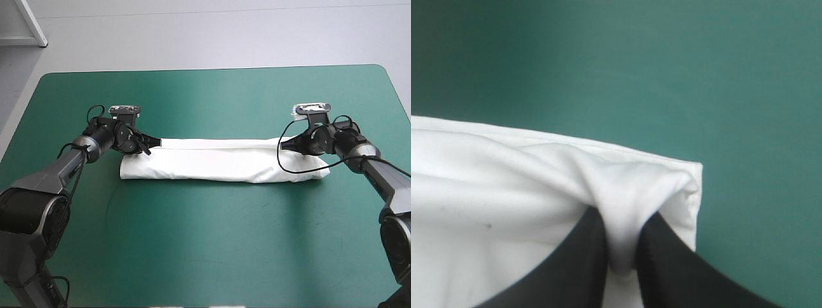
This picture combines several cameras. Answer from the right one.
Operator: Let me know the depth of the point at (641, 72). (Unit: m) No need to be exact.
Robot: 0.18
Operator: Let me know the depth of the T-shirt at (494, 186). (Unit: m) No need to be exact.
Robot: 0.14
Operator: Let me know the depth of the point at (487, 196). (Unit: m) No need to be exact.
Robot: 0.13
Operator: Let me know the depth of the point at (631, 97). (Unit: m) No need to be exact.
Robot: 0.18
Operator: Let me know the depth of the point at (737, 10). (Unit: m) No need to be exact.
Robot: 0.19
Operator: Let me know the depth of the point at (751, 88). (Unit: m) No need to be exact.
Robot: 0.18
